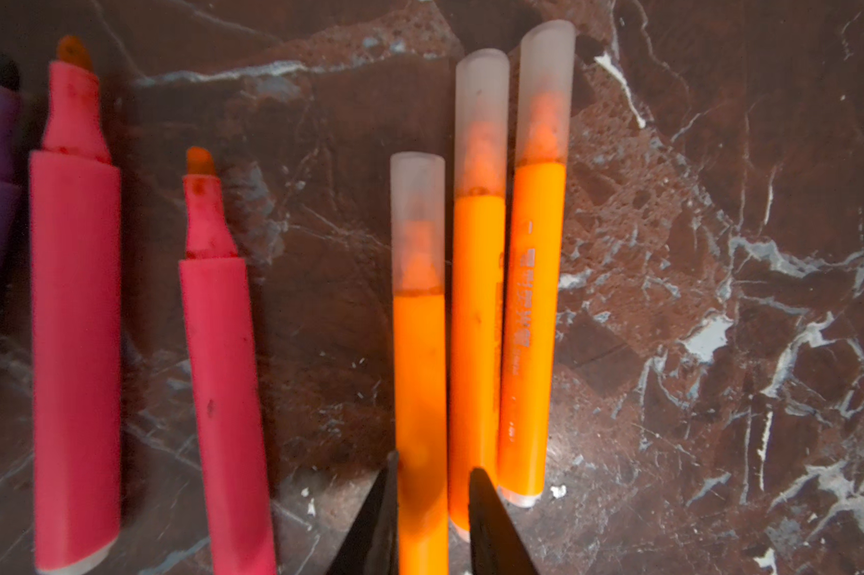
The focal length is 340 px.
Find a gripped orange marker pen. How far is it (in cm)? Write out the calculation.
Pixel: (416, 170)
Edge pixels: (394, 376), (445, 375)
Apparent size = sqrt((445 - 394)**2 + (376 - 375)**2) = 51 px
Actual size ~ 1.4 cm
Depth = focal length * actual size / apparent size = 340 * 1.4 / 51 = 9.3 cm
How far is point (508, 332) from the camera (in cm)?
10.5
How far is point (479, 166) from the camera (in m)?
0.096
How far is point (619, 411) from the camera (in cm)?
12.5
